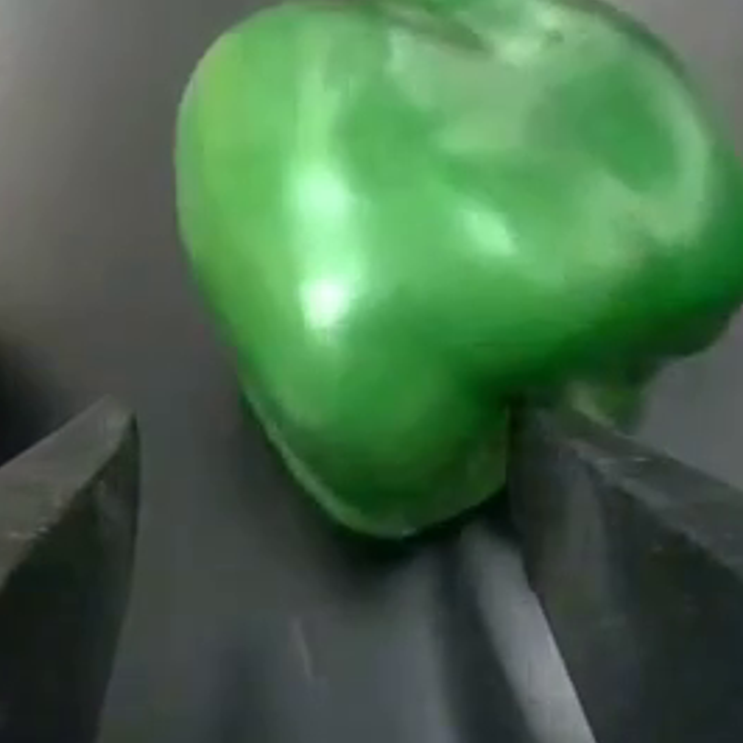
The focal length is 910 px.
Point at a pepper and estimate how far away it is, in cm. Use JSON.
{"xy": [470, 216], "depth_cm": 10.1}
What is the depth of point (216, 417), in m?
0.17
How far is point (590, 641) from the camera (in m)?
0.09
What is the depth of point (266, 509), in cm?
15.6
